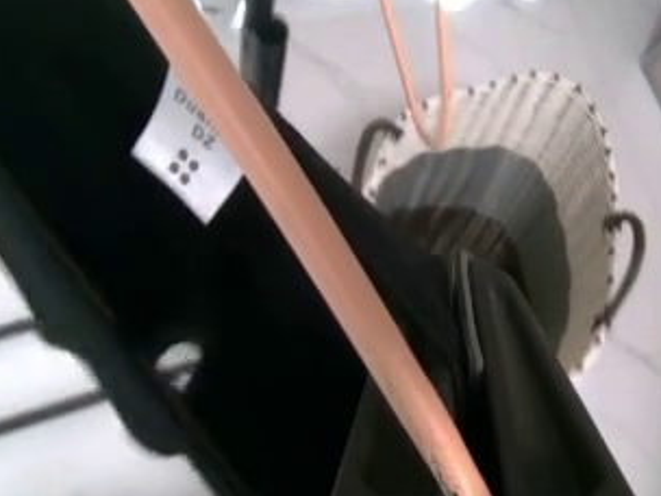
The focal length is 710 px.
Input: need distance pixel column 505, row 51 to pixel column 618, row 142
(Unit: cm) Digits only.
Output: 29.7
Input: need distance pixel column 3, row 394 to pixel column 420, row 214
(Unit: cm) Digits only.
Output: 69.8
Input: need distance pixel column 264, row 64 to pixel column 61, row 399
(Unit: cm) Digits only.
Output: 77.6
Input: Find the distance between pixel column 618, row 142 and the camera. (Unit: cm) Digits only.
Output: 141.7
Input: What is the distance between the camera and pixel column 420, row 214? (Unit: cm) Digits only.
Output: 115.8
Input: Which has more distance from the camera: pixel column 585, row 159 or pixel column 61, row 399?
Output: pixel column 61, row 399
